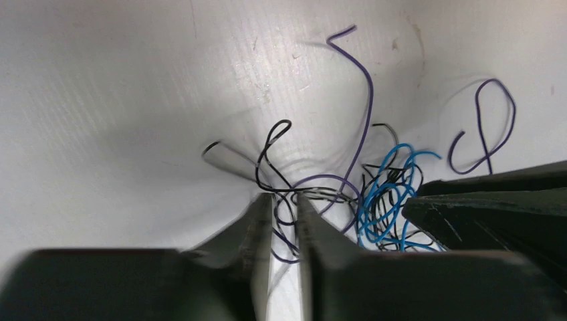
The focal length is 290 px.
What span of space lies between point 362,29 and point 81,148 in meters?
0.150

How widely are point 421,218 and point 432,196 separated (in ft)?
0.041

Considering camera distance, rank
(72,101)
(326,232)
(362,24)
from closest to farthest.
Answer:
(326,232) → (72,101) → (362,24)

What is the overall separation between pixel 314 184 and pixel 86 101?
122 mm

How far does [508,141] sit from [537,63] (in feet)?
0.182

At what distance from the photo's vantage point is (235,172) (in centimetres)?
15.6

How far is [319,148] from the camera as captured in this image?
0.544 feet

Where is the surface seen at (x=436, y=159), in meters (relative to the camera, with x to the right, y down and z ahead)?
(0.105, -0.004, 0.194)

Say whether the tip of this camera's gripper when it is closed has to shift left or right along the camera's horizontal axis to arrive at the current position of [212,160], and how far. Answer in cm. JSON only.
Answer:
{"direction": "left", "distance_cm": 3.6}

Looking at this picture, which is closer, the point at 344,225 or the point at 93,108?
the point at 93,108

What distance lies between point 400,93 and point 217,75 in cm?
10.6

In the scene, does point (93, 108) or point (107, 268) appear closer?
point (107, 268)

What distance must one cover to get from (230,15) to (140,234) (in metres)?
0.119

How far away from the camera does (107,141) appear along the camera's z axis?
133 mm

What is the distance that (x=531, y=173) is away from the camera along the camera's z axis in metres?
0.120

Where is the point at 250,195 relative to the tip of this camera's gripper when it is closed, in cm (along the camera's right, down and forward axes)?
(-1.7, -0.1, 1.3)

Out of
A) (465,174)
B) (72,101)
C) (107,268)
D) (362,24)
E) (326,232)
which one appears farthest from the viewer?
(465,174)

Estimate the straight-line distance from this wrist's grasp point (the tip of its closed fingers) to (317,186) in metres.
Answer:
0.033

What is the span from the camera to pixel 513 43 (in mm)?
182

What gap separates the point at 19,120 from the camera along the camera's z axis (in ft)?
0.394

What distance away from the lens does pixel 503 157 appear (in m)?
0.213

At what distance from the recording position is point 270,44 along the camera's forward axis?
0.460 feet

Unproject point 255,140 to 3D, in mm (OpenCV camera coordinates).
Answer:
(-15, -13, 153)

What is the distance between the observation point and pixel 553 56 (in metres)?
0.195

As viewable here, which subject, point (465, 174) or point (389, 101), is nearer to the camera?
point (389, 101)

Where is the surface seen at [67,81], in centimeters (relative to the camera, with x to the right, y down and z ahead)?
(-9.1, -3.5, 12.1)

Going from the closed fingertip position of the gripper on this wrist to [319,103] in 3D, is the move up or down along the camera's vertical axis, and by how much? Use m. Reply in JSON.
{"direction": "up", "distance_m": 0.052}
